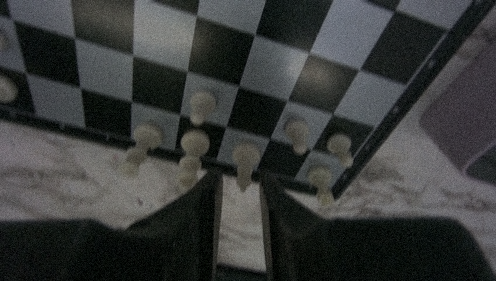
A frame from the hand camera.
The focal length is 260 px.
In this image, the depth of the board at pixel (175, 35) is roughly 0.137 m.
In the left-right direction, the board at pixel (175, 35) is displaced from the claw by 0.034 m left.
